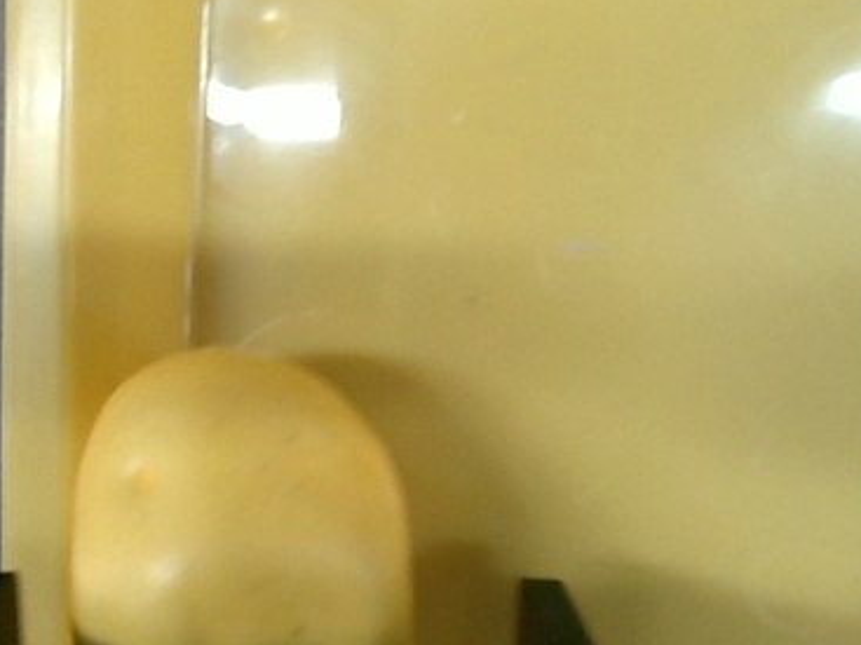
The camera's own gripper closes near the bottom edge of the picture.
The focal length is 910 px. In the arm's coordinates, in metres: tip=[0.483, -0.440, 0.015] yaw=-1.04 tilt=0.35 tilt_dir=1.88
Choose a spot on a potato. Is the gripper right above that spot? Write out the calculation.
Potato: at (238, 568)
Spot straight below the gripper: (269, 642)
Gap right in the image ≈ 0.003 m
Gap up in the image ≈ 0.018 m
Image right, in the arm's axes = (cos(yaw), sin(yaw)) = (cos(-1.04), sin(-1.04)) = (0.506, -0.862)
Image up, in the arm's axes = (-sin(yaw), cos(yaw)) = (0.862, 0.506)
Move = gap right * image right + gap up * image up = 0.003 * (0.506, -0.862) + 0.018 * (0.862, 0.506) = (0.017, 0.007) m
New position = tip + move = (0.483, -0.440) + (0.017, 0.007) = (0.500, -0.433) m
Length of the move = sqrt(0.017^2 + 0.007^2) = 0.018 m
Lined up (within 0.02 m)? 0.018 < 0.02, so yes
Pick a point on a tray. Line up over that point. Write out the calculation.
Tray: at (587, 87)
Spot straight below the gripper: (269, 642)
Gap right in the image ≈ 0.055 m
Gap up in the image ≈ 0.098 m
Image right, in the arm's axes = (cos(yaw), sin(yaw)) = (cos(-1.04), sin(-1.04)) = (0.506, -0.862)
Image up, in the arm's axes = (-sin(yaw), cos(yaw)) = (0.862, 0.506)
Move = gap right * image right + gap up * image up = 0.055 * (0.506, -0.862) + 0.098 * (0.862, 0.506) = (0.112, 0.002) m
New position = tip + move = (0.483, -0.440) + (0.112, 0.002) = (0.595, -0.438) m
Length of the move = sqrt(0.112^2 + 0.002^2) = 0.112 m
Lined up before moving (within 0.02 m)? 0.112 >= 0.02, so no
